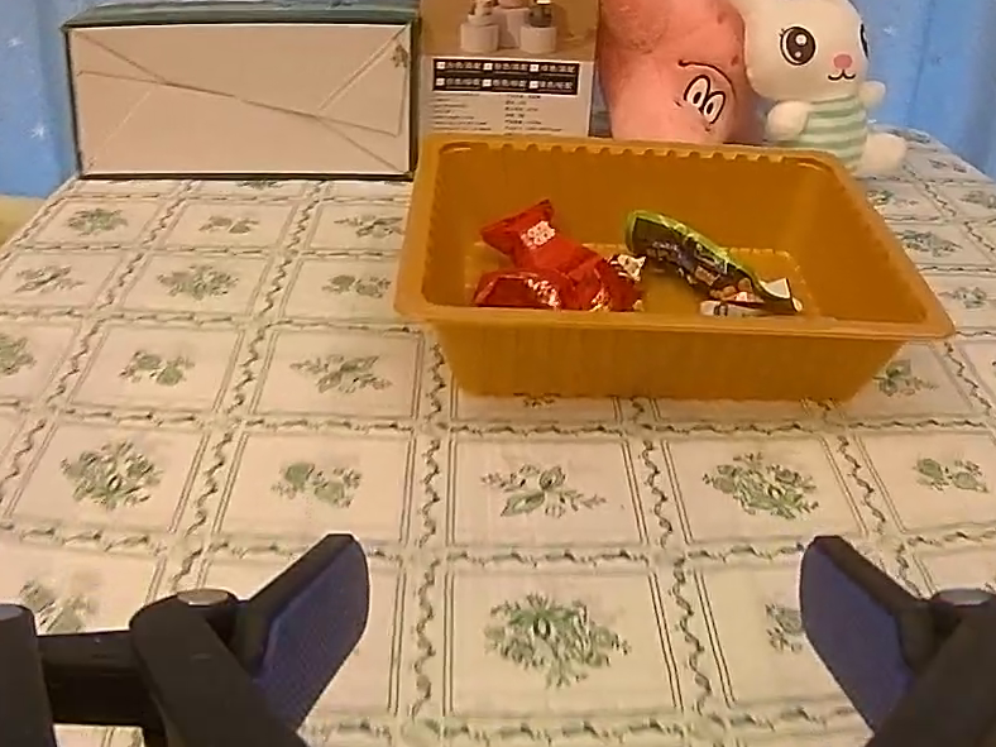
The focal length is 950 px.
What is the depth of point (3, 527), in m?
0.353
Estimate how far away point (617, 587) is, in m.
0.371
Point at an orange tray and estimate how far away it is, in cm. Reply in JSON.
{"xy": [669, 355], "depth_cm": 45.4}
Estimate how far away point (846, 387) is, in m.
0.485
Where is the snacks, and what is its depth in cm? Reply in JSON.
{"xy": [628, 269], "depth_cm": 56.0}
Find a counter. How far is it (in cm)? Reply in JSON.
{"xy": [484, 535], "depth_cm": 39.1}
